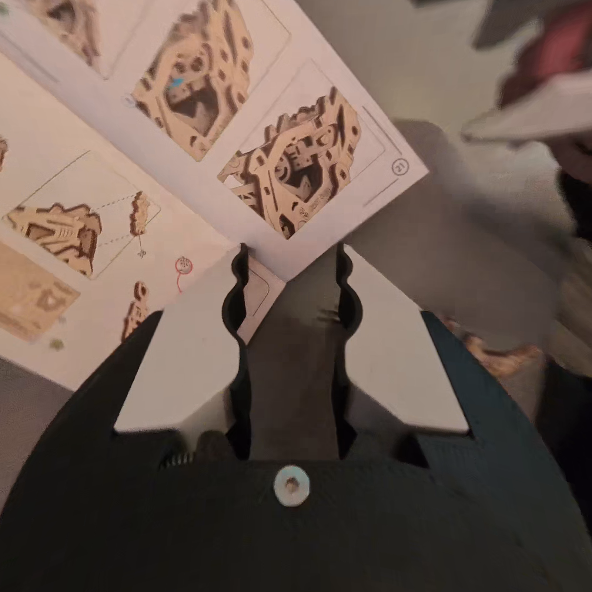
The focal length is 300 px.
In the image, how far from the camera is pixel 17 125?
0.111 meters

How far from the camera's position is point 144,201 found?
13.2 centimetres

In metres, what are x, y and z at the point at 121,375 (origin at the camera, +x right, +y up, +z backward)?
(-0.043, -0.019, -0.073)

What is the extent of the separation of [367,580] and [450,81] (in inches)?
11.75

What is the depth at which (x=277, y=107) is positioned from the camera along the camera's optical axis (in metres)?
0.126

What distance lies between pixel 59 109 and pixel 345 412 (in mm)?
158

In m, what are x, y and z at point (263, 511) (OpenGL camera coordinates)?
(-0.005, -0.033, -0.048)

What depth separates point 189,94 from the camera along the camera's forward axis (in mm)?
121

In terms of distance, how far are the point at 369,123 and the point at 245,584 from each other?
0.500ft

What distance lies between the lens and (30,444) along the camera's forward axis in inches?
4.62

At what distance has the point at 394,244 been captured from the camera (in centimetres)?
20.1

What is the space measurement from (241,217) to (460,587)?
13.9cm

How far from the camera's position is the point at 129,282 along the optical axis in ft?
0.429

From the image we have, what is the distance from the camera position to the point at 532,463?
5.8cm

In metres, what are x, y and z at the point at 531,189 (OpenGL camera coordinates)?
(0.221, 0.103, -0.277)

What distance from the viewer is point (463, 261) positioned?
0.768 feet

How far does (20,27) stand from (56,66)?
0.015 metres

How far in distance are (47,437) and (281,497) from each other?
4.9 centimetres
